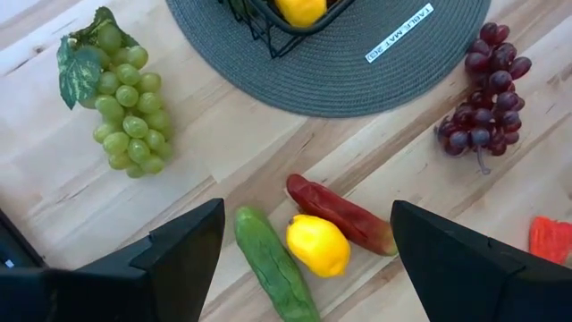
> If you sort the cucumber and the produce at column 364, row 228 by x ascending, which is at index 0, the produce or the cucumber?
The cucumber
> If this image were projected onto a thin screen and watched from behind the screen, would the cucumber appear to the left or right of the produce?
Right
